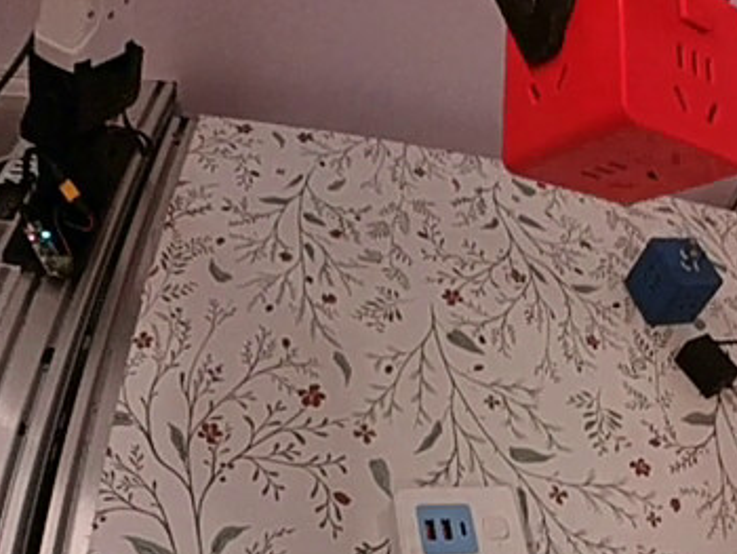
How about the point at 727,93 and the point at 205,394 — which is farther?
the point at 205,394

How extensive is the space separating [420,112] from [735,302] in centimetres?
40.4

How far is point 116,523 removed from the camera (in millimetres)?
394

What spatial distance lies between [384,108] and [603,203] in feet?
0.871

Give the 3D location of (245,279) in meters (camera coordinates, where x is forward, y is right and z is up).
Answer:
(0.566, -0.098, -0.001)

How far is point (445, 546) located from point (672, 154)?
27.9 cm

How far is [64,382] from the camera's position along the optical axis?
1.525ft

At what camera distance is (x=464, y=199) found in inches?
27.86

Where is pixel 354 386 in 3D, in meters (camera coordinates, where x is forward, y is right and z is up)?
(0.506, -0.010, -0.077)

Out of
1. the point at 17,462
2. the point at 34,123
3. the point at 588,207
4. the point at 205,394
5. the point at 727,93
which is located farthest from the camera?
the point at 588,207

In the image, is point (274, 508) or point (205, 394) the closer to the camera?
point (274, 508)

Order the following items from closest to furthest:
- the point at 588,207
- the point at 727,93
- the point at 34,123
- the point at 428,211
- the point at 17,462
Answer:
the point at 727,93
the point at 17,462
the point at 34,123
the point at 428,211
the point at 588,207

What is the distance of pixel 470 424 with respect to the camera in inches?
19.73

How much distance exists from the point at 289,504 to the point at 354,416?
3.32 inches

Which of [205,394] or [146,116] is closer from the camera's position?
[205,394]

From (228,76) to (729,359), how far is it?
0.587m

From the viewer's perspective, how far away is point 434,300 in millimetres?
589

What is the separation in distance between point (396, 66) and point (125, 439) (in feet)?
1.630

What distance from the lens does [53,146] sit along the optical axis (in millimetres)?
526

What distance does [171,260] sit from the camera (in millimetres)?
566

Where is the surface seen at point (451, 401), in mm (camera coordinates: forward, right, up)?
(512, 60, -90)

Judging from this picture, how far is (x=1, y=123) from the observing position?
665 mm

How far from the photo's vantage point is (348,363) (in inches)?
20.56
